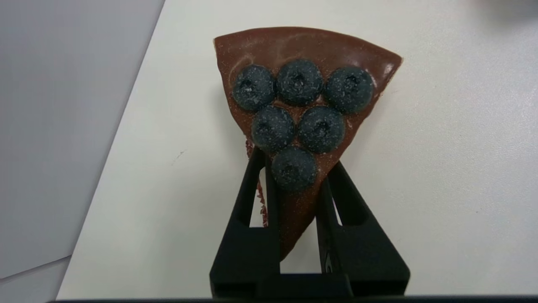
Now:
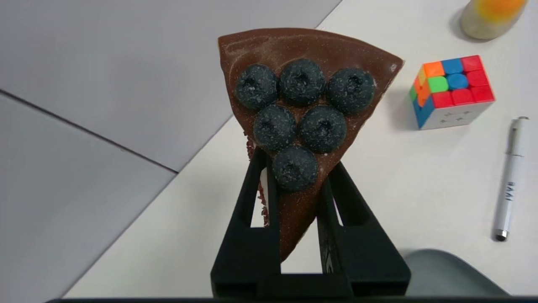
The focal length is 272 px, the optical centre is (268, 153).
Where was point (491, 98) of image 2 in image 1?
out of view
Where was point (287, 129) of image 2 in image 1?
moved
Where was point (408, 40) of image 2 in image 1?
out of view
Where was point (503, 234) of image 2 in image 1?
out of view
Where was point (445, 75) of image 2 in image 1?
out of view
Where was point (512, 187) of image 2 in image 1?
out of view
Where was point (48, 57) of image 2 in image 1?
out of view
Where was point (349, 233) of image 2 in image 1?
on the gripper
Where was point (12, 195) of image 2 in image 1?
out of view
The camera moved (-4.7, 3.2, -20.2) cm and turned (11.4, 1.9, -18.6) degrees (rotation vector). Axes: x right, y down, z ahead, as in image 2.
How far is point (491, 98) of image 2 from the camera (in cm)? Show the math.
Same point in image 1: out of view, so can't triangulate
Estimated depth ≈ 26.5 cm
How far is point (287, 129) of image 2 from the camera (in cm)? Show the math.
Same point in image 1: it moved, so can't triangulate
Estimated depth ≈ 9.9 cm
